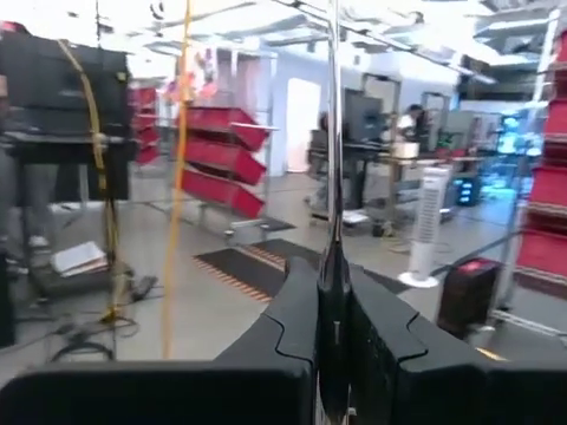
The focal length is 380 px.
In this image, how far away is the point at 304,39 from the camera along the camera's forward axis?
4835 mm

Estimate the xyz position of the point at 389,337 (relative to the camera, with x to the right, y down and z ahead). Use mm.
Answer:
(18, 21, 64)

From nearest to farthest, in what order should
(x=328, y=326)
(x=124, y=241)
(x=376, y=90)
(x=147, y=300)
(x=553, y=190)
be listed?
1. (x=328, y=326)
2. (x=553, y=190)
3. (x=147, y=300)
4. (x=124, y=241)
5. (x=376, y=90)

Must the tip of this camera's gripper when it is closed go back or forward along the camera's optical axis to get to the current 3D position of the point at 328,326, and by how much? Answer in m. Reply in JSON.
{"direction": "back", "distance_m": 0.031}

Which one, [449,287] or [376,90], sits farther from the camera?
[376,90]

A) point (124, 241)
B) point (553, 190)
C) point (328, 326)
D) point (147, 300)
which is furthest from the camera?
point (124, 241)

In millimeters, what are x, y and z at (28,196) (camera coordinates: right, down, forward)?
(-1481, -92, 2280)

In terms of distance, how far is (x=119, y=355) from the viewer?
1.823m

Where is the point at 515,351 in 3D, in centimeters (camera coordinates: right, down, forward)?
(121.3, 72.6, 192.0)

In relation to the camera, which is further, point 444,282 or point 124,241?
point 124,241

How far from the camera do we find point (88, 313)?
217.1 centimetres

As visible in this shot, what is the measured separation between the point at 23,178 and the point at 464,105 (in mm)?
4927

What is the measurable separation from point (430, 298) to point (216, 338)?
1.511 meters

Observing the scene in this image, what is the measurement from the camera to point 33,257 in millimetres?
2403

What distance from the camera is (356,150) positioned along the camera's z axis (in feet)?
12.940

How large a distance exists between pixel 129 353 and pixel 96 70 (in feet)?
4.935

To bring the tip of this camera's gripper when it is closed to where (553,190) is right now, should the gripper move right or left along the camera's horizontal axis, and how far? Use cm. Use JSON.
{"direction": "right", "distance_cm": 135.1}

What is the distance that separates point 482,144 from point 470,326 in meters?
3.627

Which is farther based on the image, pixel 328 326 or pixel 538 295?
pixel 538 295

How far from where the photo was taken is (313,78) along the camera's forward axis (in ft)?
16.339

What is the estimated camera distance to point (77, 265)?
233.5 centimetres

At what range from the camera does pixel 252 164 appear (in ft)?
11.356

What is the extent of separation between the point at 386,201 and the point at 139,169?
2863mm

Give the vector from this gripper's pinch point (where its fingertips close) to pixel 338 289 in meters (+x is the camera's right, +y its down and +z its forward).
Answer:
(-0.003, -0.003, -0.025)

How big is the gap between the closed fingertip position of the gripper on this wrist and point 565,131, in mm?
2199

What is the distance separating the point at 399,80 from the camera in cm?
485.6

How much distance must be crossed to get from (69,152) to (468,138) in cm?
468.0
